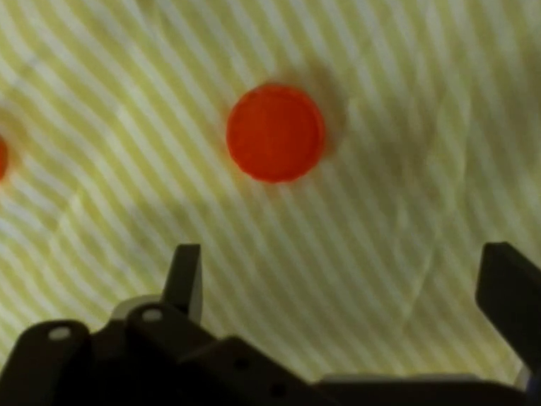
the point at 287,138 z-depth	16 centimetres.
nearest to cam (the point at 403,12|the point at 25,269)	The point at 403,12.
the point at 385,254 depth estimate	18 centimetres.
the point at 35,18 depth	14 centimetres.
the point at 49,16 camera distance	14 centimetres.
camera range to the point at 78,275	18 centimetres.
